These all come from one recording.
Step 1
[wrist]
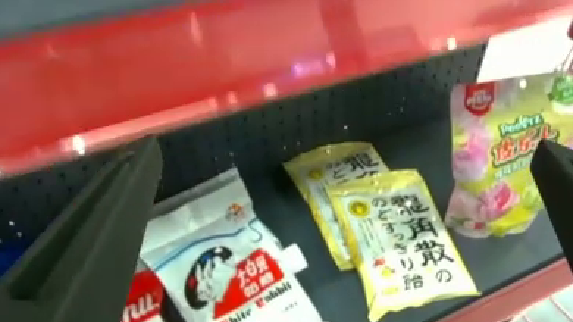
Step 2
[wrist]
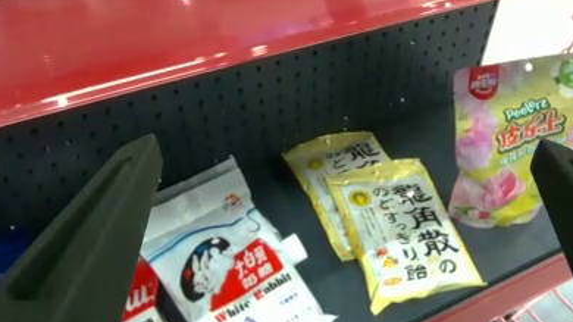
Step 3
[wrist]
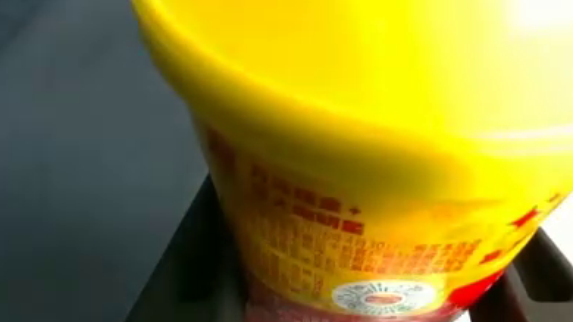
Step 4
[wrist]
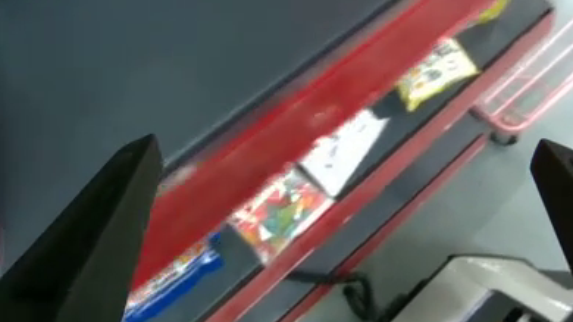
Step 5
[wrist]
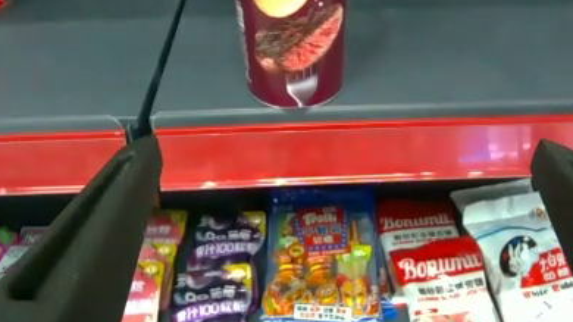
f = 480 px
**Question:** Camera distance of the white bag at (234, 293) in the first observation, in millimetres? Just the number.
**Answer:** 512

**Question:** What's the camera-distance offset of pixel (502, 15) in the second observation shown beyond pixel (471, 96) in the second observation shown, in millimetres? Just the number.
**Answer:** 183

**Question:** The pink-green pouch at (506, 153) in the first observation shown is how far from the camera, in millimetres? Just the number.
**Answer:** 530

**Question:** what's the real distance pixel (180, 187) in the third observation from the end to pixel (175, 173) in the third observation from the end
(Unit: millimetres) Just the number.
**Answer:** 10

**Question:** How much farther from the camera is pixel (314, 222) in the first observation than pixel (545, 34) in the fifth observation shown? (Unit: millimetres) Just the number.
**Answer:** 252

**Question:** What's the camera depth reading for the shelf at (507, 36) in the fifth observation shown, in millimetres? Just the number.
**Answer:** 368

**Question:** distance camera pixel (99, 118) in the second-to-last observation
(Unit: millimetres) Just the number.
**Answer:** 245

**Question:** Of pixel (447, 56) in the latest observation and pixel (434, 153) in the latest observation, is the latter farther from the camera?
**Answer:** No.

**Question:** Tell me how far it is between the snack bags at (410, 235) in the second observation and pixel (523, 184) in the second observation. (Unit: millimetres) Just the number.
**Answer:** 146

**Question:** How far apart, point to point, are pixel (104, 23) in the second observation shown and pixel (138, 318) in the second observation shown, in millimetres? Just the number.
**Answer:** 374

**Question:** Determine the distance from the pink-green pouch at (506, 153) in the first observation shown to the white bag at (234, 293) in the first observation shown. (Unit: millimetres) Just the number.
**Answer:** 338

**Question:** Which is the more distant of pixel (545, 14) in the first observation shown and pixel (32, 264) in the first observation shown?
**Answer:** pixel (545, 14) in the first observation shown

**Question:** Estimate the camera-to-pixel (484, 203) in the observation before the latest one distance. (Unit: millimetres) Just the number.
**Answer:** 1213

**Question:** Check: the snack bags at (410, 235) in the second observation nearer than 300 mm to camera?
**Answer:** No.

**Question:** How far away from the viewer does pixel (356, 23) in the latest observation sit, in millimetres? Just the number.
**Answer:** 394

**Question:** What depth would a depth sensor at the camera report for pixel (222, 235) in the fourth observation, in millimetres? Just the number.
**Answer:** 632

